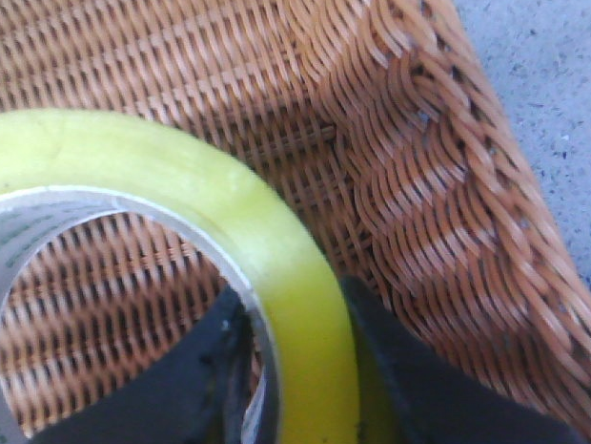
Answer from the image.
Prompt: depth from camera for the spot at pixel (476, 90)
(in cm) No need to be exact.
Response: Around 13 cm.

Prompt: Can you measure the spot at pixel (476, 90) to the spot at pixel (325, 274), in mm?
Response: Around 70 mm.

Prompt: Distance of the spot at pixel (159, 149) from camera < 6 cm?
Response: No.

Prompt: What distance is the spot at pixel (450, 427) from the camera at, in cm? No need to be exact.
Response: Around 5 cm.

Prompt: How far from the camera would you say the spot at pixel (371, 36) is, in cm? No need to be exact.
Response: Around 15 cm.

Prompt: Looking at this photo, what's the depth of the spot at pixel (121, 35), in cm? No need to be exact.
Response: Around 19 cm.

